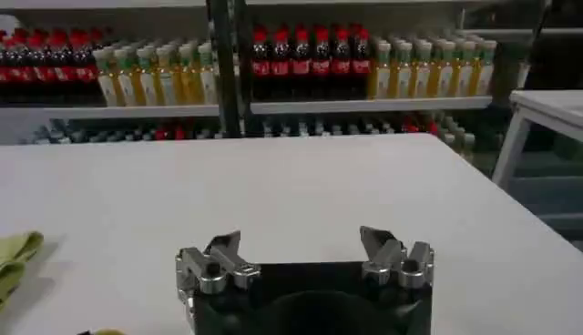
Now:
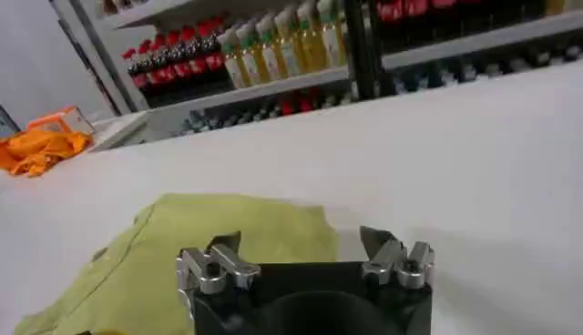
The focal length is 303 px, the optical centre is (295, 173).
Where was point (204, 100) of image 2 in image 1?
[69, 110]
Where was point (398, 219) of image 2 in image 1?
[195, 230]
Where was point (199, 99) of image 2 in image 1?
[62, 108]
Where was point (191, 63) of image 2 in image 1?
[57, 70]
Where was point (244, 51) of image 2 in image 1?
[121, 71]
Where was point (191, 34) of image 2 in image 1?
[63, 40]
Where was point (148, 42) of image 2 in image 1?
[2, 33]
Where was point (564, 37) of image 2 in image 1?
[382, 115]
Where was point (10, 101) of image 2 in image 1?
out of view
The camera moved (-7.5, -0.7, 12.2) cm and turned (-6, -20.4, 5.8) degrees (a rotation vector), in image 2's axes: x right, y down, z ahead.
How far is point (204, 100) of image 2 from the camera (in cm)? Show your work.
In image 1: (69, 110)
Lens distortion: small
With the camera's turn undone = (69, 110) rotated by (6, 20.4, -5.8) degrees = (198, 105)
Disparity in x = 198 − 204 = -6 px, too small to triangulate
Estimated depth ≈ 114.5 cm
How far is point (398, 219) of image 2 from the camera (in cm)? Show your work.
In image 1: (195, 230)
Lens distortion: small
With the camera's turn undone = (195, 230) rotated by (6, 20.4, -5.8) degrees = (311, 199)
Disparity in x = 311 − 398 = -87 px
Pixels from centre = 311 − 295 = 16 px
Depth = (focal length × move right − pixels from centre × move ahead) / disparity = (303 × (-7.5) − 16 × 12.2) / (-87) = (-2272.5 − 195.2) / (-87) = -2467.7 / (-87) = 28.4 cm
